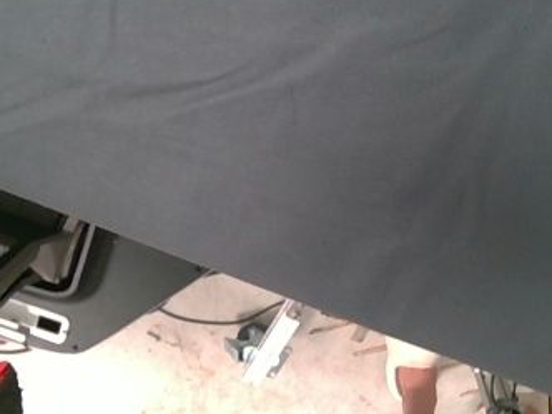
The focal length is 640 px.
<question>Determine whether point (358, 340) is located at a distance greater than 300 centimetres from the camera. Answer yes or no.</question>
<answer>no</answer>
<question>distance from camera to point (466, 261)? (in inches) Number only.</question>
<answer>11.4</answer>
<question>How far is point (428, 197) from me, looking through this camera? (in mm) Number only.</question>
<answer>277</answer>
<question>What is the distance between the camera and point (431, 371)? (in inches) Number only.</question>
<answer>49.5</answer>
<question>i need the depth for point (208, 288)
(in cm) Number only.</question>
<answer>127.5</answer>
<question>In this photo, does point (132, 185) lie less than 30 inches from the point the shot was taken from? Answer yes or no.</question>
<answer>yes</answer>
